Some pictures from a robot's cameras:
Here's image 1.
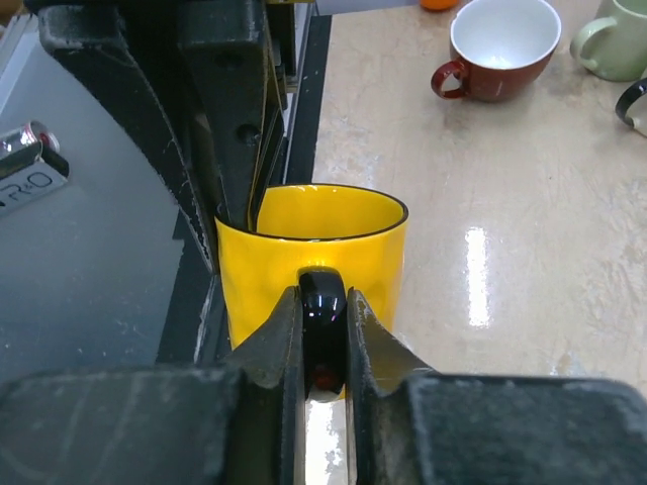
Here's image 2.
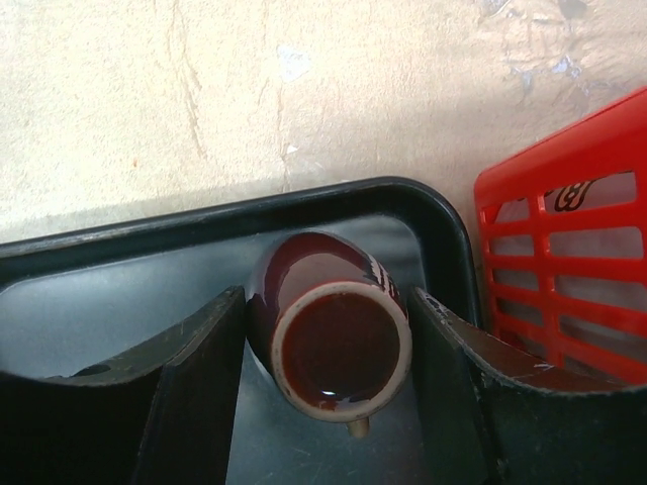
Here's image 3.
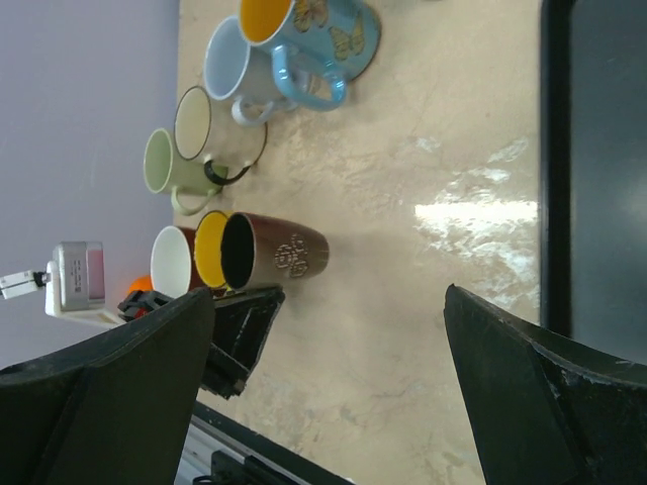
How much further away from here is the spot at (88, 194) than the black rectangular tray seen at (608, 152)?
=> 350 millimeters
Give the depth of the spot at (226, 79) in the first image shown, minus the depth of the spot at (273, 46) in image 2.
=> -75 millimeters
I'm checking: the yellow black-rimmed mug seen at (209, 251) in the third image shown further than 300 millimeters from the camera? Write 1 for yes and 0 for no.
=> 1
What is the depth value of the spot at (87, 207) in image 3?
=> 618 millimeters
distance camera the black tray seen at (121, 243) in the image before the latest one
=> 169 millimeters
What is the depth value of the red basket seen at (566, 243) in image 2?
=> 131 millimeters
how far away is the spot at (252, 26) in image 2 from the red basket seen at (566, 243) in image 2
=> 167 millimeters
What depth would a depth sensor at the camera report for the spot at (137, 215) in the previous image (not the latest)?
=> 186 millimeters
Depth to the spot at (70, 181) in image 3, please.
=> 600 millimeters
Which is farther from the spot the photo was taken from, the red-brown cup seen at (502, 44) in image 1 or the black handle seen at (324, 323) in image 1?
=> the red-brown cup
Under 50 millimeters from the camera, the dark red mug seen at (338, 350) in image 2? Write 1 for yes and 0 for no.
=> 0
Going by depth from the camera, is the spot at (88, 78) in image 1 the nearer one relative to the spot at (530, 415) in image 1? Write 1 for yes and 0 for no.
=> 0
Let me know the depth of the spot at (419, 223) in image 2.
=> 199 millimeters
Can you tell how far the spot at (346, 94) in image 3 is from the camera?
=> 428 millimeters
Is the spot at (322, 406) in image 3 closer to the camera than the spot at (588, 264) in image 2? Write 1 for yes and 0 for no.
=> 0
